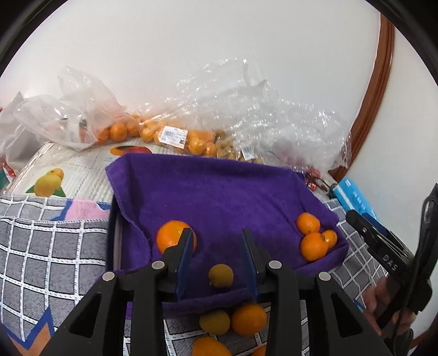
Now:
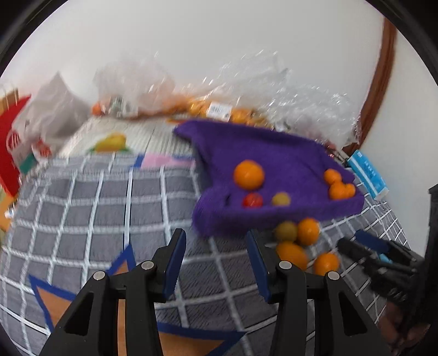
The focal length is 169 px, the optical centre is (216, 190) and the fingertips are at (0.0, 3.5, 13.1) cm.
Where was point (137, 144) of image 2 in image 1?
[72, 182]
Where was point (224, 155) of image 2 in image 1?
[160, 202]
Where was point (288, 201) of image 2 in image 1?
[230, 277]
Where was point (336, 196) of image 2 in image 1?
[309, 254]
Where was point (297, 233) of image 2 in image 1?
[231, 324]
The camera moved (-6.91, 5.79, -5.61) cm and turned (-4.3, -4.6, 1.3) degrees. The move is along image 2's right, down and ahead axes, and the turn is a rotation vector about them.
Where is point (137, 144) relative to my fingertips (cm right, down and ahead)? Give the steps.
Match in image 1: (72, 182)
Lens distortion: too large to triangulate
Estimated depth ≈ 25.4 cm
Right of the camera ≈ -13.2 cm
Down from the camera ≈ -7.8 cm
Offset = (right, down, depth) − fingertips = (-13.2, -7.8, 25.4) − (0.0, 3.5, 13.1) = (-13.2, -11.3, 12.3) cm
Would closing now pinch that exact spot? no
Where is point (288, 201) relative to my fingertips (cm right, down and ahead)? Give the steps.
Match in image 1: (230, 277)
Lens distortion: too large to triangulate
Estimated depth ≈ 19.9 cm
Right of the camera ≈ 9.1 cm
Down from the camera ≈ 1.4 cm
Offset = (right, down, depth) − fingertips = (9.1, 1.4, 19.9) − (0.0, 3.5, 13.1) = (9.1, -2.1, 6.8) cm
Would closing now pinch that exact spot? no
